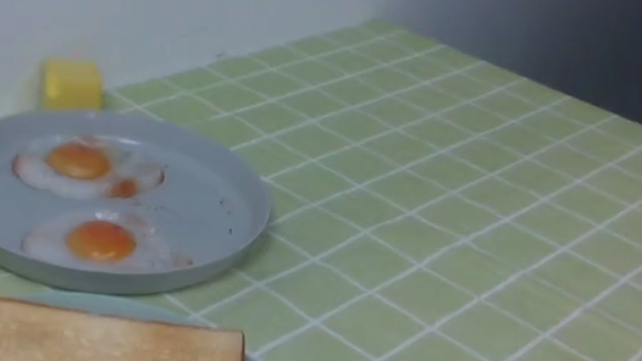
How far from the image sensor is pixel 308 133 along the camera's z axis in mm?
779

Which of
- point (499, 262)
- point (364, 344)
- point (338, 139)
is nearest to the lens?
point (364, 344)

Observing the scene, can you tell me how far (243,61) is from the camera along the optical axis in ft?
2.884

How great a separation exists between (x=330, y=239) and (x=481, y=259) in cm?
9.0

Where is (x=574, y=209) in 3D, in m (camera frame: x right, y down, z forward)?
(0.162, 0.019, 0.744)

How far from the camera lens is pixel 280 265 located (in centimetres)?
60.6

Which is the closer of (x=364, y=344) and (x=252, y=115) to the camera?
(x=364, y=344)

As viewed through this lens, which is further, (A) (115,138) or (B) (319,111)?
(B) (319,111)

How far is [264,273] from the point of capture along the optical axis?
595mm

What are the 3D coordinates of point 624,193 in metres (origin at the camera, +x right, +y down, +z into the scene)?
(0.203, 0.009, 0.783)

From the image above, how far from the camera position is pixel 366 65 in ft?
3.032

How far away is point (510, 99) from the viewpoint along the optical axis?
91.2cm

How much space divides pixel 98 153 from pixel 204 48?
19.7 centimetres

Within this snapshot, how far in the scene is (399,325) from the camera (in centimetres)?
57.8

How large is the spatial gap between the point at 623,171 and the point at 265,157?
26.4cm

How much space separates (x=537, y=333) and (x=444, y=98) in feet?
1.057

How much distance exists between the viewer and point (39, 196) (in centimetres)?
61.0

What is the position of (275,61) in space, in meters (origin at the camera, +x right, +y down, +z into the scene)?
(-0.037, -0.096, 0.892)

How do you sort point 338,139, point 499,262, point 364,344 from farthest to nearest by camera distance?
point 338,139 → point 499,262 → point 364,344

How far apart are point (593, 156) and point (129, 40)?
34.5cm

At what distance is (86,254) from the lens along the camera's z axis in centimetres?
55.9

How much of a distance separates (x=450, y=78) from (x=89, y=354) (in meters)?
0.559

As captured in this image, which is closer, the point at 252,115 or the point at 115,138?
the point at 115,138
